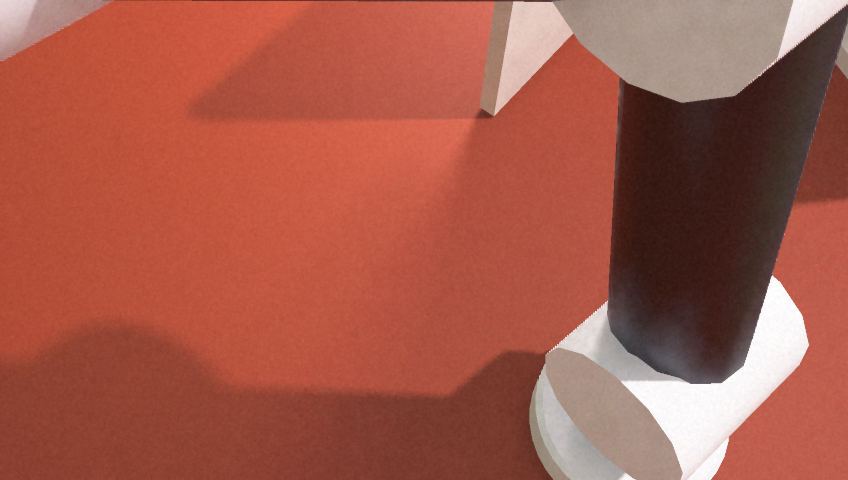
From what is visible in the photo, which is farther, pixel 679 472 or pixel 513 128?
pixel 513 128

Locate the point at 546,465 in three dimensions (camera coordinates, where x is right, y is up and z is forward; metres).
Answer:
(0.076, -0.140, 0.529)

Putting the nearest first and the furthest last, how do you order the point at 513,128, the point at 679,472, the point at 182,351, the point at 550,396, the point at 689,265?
the point at 689,265, the point at 679,472, the point at 550,396, the point at 182,351, the point at 513,128

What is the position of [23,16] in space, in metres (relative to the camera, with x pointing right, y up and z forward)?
(-0.132, 0.074, 0.280)

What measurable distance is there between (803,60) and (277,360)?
40.1 cm

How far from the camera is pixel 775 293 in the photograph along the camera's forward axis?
0.42 meters

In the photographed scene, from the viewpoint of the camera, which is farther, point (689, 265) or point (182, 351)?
point (182, 351)

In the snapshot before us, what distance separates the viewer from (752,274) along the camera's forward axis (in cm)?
34.0

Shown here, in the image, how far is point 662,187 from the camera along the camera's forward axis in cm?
30.9

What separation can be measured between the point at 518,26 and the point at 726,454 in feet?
1.04

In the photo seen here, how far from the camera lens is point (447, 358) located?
22.53 inches

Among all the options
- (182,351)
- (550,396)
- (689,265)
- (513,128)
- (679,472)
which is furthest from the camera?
(513,128)

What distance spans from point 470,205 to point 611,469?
218 millimetres

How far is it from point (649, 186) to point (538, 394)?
24.5cm

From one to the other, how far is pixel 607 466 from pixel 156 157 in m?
0.39

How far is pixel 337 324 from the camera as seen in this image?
58.2cm

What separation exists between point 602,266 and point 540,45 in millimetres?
180

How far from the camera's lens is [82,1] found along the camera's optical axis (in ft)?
0.97

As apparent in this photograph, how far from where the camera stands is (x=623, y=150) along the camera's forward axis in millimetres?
320

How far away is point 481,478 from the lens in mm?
535

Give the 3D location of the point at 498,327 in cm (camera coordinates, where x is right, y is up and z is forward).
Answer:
(5.1, -6.0, 58.4)

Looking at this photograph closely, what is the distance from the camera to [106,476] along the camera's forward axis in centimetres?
52.9

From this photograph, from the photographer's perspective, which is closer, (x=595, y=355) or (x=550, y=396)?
(x=595, y=355)
